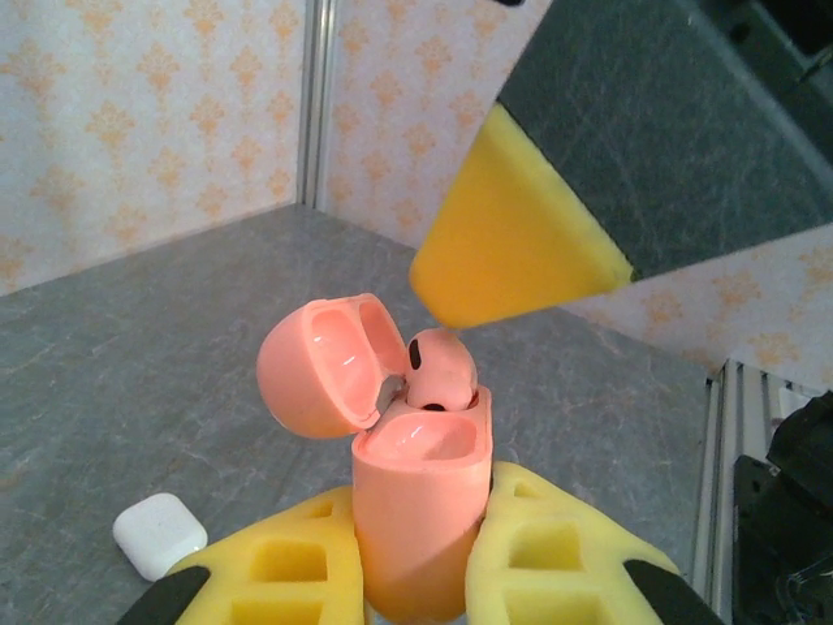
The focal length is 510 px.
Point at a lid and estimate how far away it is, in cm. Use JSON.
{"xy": [319, 363], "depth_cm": 7.1}
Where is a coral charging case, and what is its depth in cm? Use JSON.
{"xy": [419, 521], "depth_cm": 6.9}
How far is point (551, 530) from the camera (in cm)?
7.0
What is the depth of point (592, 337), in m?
0.686
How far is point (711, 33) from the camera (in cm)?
7.2
